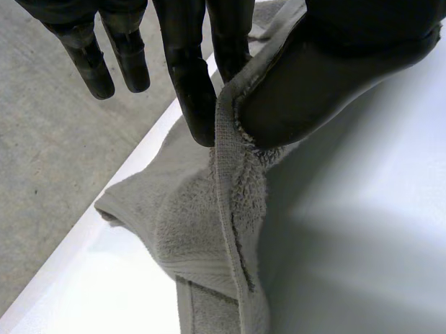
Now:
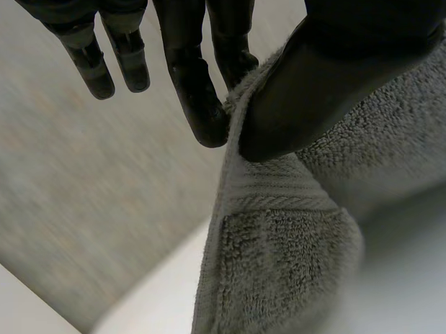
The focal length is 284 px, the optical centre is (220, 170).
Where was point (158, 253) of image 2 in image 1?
[22, 267]
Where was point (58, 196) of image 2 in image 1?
out of view
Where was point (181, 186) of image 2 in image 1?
[36, 183]
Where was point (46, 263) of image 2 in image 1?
out of view
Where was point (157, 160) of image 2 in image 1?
out of view
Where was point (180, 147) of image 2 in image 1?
[22, 138]
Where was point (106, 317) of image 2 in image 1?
out of view
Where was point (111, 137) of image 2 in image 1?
out of view
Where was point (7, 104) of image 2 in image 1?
out of view
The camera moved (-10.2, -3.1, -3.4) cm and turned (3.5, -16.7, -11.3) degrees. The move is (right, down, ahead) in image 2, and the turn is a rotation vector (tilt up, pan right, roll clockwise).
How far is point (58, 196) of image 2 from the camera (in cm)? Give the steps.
Same point in image 1: out of view, so can't triangulate
Depth by eye: about 59.2 cm
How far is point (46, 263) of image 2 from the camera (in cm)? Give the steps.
Same point in image 1: out of view, so can't triangulate
Depth by eye: about 59.0 cm
